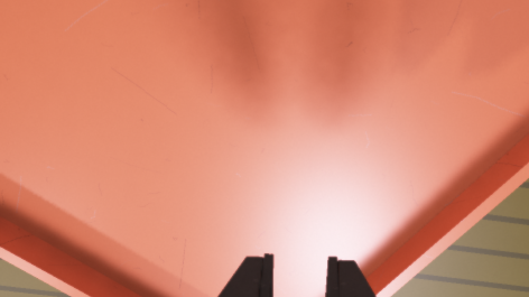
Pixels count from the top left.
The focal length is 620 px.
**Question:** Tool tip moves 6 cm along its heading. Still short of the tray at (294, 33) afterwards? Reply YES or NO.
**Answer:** NO.

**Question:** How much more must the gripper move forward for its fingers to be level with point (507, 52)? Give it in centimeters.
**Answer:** Approximately 3.2 cm.

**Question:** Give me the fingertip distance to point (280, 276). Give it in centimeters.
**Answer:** Roughly 4.1 cm.

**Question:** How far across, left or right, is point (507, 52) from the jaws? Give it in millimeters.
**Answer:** For point (507, 52): 42 mm right.

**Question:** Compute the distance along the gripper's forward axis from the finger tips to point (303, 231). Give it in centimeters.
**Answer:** I'd say 3.1 cm.

